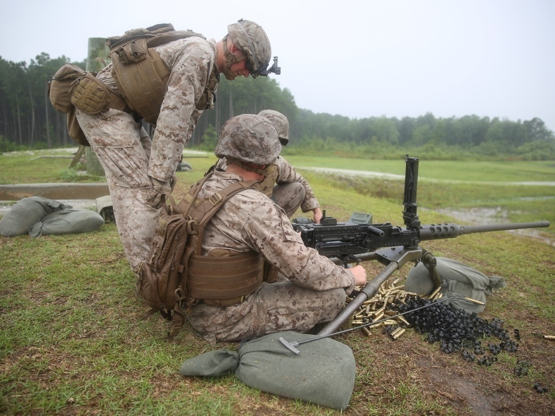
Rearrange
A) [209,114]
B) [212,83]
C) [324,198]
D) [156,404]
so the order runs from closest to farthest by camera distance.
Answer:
1. [156,404]
2. [212,83]
3. [324,198]
4. [209,114]

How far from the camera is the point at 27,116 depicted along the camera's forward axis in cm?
1307

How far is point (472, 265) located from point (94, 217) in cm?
642

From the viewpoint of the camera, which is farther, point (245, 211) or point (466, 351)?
point (466, 351)

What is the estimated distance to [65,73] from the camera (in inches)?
152

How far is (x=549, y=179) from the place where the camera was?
14399 mm

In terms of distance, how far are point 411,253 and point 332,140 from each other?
2379 cm

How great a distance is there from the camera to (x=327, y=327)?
3188mm

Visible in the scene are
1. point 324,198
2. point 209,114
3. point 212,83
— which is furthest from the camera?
point 209,114

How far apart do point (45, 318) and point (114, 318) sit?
595 millimetres

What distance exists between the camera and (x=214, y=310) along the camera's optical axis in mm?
3119

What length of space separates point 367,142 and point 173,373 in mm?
26645

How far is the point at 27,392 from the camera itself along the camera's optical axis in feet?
8.18

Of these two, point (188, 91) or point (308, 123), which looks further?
point (308, 123)

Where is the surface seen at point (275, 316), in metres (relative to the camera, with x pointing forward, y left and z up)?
(3.21, 0.01, -0.94)

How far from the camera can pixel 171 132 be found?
3.66m

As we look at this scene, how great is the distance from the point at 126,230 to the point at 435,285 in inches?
147

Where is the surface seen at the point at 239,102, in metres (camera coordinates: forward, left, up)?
(15.79, 1.60, 4.45)

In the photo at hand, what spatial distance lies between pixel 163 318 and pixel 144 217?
1025 mm

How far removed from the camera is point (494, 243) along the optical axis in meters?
7.98

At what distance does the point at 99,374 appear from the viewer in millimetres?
2756

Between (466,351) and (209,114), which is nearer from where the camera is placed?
(466,351)

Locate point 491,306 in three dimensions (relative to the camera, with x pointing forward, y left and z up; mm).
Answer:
(4719, -2701, -1242)
